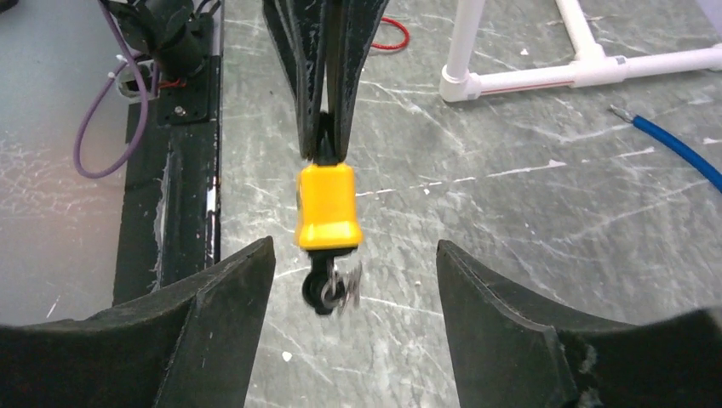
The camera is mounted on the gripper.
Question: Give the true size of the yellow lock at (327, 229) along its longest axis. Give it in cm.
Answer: 3 cm.

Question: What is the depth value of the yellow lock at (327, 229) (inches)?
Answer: 6 in.

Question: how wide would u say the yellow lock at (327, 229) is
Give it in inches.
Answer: 1 in.

